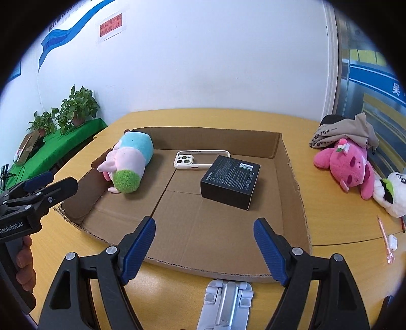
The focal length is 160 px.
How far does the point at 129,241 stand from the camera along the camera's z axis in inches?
3.20

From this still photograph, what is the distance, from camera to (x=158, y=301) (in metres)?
0.168

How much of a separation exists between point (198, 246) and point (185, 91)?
0.853 metres

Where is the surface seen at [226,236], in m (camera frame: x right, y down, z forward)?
(0.039, 0.105, 0.252)

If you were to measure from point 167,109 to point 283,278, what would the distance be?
0.996 meters

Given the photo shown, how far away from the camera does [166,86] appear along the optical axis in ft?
2.682

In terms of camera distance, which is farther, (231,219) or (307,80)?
(307,80)

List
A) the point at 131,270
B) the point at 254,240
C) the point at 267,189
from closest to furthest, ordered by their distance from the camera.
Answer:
the point at 131,270
the point at 254,240
the point at 267,189

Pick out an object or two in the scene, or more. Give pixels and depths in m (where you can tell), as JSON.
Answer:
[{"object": "pink plush", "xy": [347, 165]}, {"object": "panda plush", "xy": [391, 190]}, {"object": "table", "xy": [330, 215], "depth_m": 0.257}]

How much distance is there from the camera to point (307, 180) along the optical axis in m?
0.354

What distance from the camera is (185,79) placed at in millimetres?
773

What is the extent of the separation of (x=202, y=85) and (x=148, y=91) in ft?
1.164

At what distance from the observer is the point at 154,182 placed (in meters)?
0.364

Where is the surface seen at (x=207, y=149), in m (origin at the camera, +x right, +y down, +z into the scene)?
(0.011, -0.077, 0.450)

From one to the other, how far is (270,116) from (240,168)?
58.3cm

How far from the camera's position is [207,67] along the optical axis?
0.709 m

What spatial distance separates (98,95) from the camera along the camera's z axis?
0.906 metres

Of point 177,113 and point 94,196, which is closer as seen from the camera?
point 94,196
